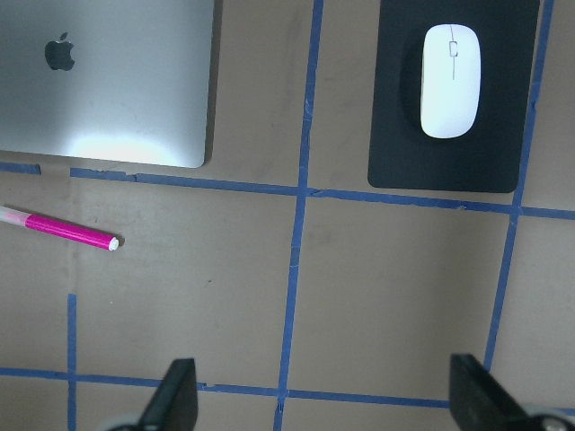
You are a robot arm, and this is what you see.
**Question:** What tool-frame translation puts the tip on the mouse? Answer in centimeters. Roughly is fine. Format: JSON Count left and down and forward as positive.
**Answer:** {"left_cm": -15, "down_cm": -19, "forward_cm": 28}

